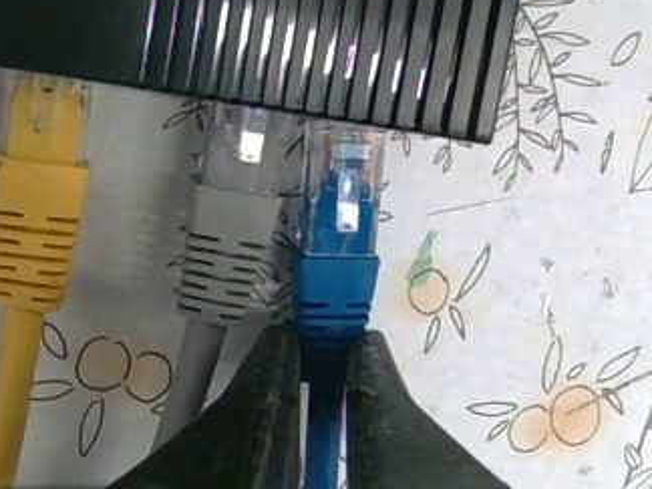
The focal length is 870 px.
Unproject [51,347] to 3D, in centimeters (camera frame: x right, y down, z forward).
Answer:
(-4.6, 1.7, 14.4)

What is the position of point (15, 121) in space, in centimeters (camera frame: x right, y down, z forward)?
(-4.3, -1.7, 11.9)

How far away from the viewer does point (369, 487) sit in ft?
0.266

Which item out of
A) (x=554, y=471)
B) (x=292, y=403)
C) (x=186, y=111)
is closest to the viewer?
(x=292, y=403)

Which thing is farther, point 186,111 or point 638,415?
point 638,415

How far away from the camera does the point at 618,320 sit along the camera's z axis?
17.0cm

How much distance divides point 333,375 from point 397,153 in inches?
1.60

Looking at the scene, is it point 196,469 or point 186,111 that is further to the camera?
point 186,111

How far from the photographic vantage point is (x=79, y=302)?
0.143 m

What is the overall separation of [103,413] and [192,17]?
0.072m

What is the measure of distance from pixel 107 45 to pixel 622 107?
0.097 meters

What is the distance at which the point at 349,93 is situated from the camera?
0.119m

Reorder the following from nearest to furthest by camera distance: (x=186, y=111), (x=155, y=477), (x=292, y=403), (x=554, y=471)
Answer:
(x=155, y=477) < (x=292, y=403) < (x=186, y=111) < (x=554, y=471)

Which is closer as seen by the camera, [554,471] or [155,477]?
[155,477]

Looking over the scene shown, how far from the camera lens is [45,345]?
0.471 ft

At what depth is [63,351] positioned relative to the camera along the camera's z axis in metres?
0.144

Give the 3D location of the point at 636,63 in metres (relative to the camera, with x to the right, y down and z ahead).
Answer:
(0.058, -0.034, 0.159)

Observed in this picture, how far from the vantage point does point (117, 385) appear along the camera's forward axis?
0.485 feet

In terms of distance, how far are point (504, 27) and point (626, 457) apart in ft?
0.327

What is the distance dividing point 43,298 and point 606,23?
10.8 cm

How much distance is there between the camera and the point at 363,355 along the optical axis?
12.9cm

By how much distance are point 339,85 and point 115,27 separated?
3.0cm

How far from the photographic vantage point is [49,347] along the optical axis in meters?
0.144
